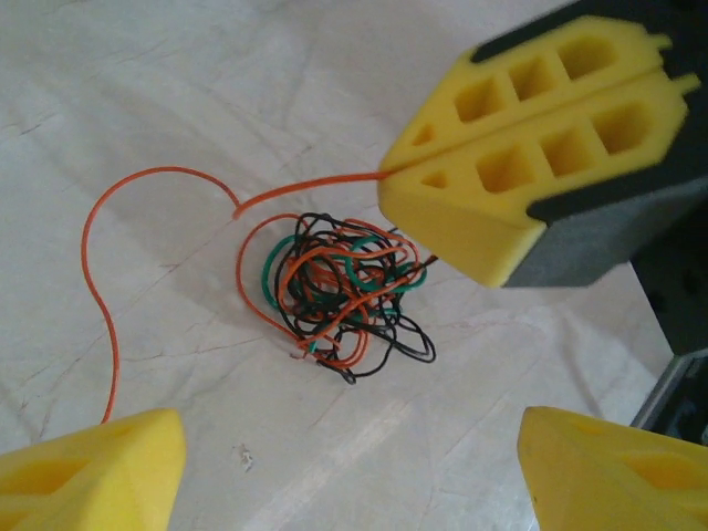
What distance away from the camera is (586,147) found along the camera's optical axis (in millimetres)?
87

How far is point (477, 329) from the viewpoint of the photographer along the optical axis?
26.8cm

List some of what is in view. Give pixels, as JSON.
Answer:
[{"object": "cables", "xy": [337, 290]}]

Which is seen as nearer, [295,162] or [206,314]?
[206,314]

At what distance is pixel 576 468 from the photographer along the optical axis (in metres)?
0.073

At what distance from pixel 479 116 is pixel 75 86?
17.7 cm

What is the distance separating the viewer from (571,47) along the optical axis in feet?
0.318

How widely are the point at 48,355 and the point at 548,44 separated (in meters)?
0.194

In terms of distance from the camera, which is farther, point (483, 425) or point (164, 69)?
point (483, 425)

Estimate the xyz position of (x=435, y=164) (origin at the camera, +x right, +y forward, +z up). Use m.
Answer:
(0.020, 0.099, 0.023)

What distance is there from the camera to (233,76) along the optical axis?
22.5 cm

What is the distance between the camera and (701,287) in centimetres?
11.0

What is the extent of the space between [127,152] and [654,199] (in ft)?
0.645

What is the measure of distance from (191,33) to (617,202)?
0.217 m

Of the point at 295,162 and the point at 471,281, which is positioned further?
the point at 471,281

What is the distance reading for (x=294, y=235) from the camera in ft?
0.717

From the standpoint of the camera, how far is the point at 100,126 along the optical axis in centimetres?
19.0

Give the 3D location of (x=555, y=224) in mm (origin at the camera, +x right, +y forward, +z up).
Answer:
(41, 85, 8)
